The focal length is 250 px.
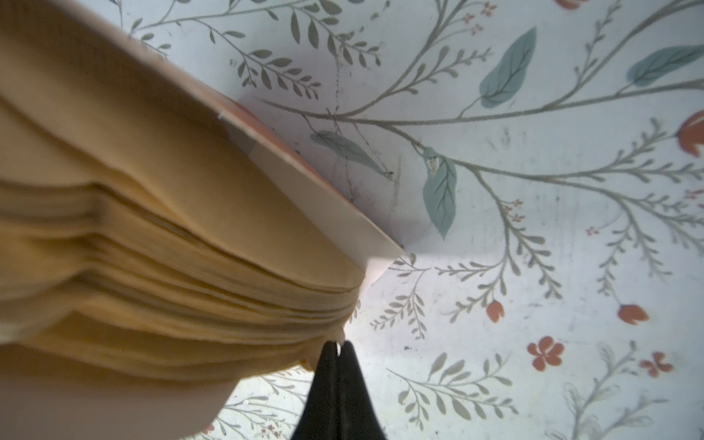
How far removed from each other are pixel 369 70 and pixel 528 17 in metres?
0.066

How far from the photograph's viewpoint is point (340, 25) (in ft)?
0.366

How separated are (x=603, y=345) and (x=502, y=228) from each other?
0.071 meters

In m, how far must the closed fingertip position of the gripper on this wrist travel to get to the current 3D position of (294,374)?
0.070

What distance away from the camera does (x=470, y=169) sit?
113mm

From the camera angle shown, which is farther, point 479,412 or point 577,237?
point 479,412

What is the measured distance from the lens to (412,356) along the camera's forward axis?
0.437 feet

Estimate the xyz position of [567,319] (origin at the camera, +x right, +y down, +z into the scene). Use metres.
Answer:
(0.109, 0.047, 0.117)

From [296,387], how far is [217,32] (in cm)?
18.6

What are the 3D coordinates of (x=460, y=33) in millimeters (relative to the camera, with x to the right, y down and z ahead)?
(51, -72, 105)

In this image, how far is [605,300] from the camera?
4.45 inches

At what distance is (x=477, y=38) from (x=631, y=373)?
161 millimetres

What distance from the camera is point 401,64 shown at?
110mm

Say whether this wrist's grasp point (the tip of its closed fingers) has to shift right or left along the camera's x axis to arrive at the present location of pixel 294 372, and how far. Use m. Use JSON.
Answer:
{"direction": "left", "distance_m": 0.026}

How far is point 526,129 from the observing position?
107 millimetres

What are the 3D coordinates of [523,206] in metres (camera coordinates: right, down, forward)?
(0.084, -0.004, 0.112)

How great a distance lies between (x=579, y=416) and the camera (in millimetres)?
124

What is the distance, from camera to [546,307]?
0.386 ft

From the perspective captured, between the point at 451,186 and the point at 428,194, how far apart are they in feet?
0.036

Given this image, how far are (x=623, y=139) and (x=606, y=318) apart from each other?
0.075 metres

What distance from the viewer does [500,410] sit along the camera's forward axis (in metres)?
0.130

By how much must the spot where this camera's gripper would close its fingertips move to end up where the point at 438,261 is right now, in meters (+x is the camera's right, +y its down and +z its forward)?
(0.050, -0.029, 0.028)

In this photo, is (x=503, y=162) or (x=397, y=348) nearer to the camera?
(x=503, y=162)

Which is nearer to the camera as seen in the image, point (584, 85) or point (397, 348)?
point (584, 85)

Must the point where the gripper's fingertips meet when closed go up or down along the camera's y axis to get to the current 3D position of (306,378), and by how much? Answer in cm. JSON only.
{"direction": "down", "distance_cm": 4.1}
